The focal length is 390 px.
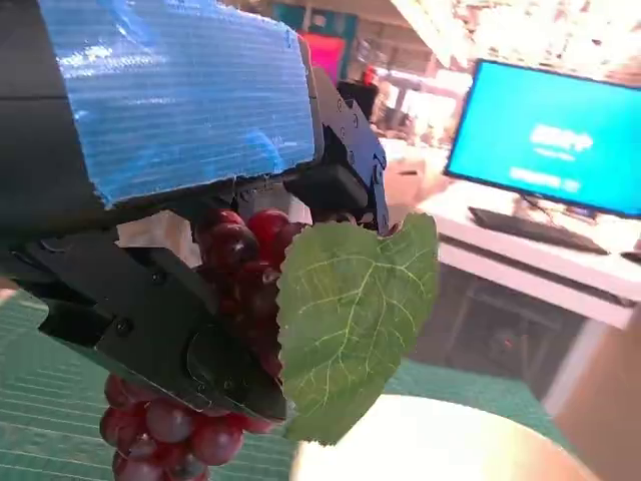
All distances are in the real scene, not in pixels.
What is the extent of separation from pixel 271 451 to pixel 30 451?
16.9 centimetres

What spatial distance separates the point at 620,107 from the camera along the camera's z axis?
1056 millimetres

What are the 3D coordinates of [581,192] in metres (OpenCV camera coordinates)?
(0.762, -0.145, 1.130)

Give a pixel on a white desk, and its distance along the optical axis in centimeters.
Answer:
(530,251), 107.4 centimeters

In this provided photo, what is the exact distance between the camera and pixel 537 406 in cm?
43.8

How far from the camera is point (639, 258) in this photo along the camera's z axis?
46.69 inches

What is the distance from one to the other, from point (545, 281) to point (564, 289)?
0.165 ft

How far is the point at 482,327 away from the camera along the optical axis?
1462 mm

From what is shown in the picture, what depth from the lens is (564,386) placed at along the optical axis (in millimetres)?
1358

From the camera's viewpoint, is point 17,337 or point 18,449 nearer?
point 18,449

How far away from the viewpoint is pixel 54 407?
30.1 cm

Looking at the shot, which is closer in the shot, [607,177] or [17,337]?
[17,337]

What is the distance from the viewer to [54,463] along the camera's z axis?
0.857 ft

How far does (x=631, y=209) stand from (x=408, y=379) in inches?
41.49

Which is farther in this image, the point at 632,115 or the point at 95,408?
the point at 632,115

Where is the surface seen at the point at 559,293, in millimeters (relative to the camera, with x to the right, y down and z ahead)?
(659, 137, 1069)

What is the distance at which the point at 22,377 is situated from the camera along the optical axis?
1.053 ft

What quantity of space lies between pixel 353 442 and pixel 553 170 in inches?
44.43
